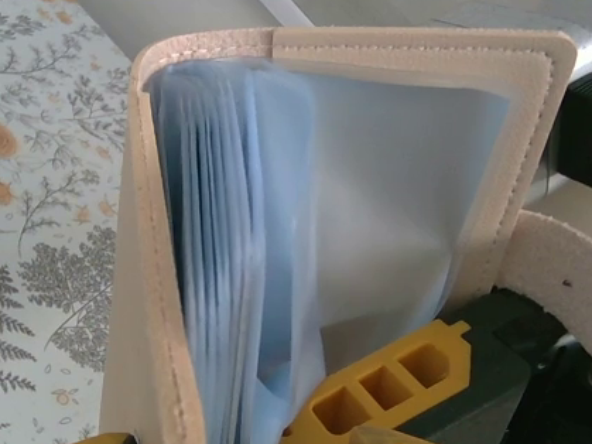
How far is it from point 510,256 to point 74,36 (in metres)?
0.57

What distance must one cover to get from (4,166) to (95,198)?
0.259ft

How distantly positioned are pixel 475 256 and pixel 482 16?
0.06m

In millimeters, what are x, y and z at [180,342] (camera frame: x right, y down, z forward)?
(-16, 16, 73)

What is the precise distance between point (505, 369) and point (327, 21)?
625 mm

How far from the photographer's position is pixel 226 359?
94mm

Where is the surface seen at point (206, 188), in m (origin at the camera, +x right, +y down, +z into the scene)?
(-0.015, -0.005, 0.091)

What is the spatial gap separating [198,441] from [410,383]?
0.07m

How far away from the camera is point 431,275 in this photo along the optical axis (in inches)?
5.72

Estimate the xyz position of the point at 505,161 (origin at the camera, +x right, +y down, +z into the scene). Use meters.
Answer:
(0.046, -0.013, 0.129)

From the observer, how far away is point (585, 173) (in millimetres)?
135

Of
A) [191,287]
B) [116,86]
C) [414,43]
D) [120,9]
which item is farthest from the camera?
[120,9]

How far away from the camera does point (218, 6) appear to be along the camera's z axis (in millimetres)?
712

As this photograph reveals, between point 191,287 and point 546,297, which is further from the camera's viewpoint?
point 546,297

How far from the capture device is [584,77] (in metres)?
0.13

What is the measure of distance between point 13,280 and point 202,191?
0.32m

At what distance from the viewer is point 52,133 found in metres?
0.47

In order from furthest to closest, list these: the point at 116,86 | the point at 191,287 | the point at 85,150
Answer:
the point at 116,86, the point at 85,150, the point at 191,287

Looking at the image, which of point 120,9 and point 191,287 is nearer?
point 191,287

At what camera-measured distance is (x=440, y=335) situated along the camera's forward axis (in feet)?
0.44

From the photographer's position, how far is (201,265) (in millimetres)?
89

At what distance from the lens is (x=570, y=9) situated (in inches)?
24.25

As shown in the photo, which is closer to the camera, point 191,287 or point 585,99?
point 191,287
